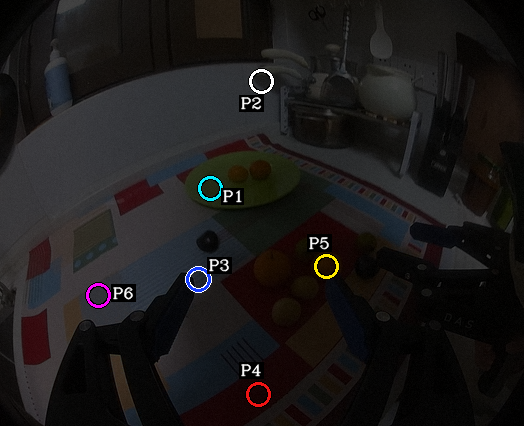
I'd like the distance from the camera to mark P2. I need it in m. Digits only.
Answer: 0.485
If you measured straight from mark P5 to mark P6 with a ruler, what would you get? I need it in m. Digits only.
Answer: 0.298
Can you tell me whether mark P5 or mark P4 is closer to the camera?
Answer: mark P4
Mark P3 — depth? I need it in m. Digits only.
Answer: 0.225
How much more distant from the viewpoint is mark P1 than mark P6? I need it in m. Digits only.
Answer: 0.169
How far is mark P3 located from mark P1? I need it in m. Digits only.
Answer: 0.194
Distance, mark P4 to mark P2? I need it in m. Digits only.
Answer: 0.664
